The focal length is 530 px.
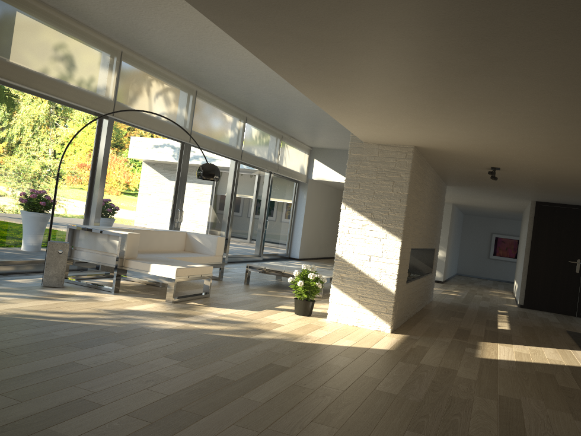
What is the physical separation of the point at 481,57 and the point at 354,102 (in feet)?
4.50

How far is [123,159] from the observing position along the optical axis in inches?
291

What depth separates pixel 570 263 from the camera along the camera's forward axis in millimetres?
9308

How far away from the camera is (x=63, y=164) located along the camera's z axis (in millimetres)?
6530

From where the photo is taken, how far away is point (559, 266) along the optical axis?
9372 mm

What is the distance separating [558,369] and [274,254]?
8957 millimetres

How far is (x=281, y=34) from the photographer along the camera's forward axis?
8.79 feet

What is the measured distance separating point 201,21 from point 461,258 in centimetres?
1330

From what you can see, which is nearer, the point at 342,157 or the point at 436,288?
the point at 436,288

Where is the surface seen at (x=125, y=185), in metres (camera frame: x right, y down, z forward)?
(-2.35, -0.47, 7.52)

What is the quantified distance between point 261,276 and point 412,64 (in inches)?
263

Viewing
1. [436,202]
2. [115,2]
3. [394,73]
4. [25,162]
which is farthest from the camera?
[436,202]

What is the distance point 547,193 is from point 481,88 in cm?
565

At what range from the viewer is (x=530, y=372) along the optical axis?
4.49 metres

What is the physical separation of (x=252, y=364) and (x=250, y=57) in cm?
442

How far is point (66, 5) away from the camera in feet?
19.0

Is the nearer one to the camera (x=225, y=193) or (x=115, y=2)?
(x=115, y=2)

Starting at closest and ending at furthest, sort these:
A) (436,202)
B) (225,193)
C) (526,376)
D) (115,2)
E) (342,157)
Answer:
(526,376), (115,2), (436,202), (225,193), (342,157)

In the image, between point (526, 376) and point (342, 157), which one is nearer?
point (526, 376)

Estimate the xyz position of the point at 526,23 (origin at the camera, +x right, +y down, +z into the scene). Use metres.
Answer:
(0.98, -0.81, 2.18)

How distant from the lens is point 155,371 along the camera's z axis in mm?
3205

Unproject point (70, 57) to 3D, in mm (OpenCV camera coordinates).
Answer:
(-2612, -1904, 6235)

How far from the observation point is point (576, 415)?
11.2 ft
